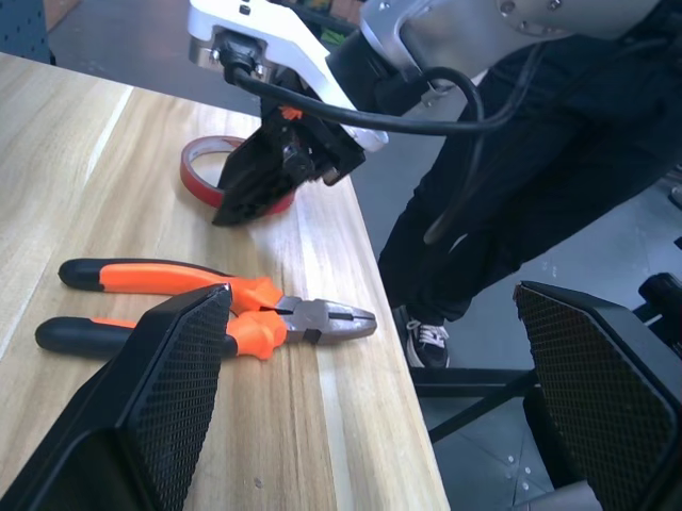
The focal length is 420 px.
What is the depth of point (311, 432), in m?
0.19
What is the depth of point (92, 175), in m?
0.26
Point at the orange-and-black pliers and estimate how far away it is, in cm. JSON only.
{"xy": [273, 318], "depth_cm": 20.9}
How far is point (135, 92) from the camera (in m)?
0.35
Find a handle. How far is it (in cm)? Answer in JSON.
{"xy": [110, 276], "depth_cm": 20.5}
